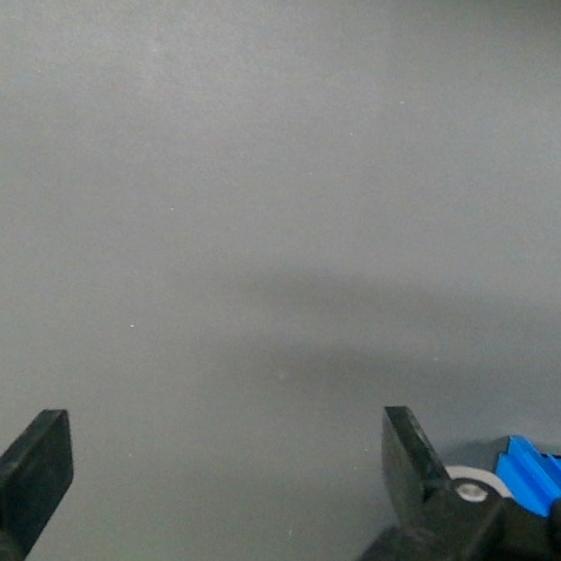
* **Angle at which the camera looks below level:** 76°
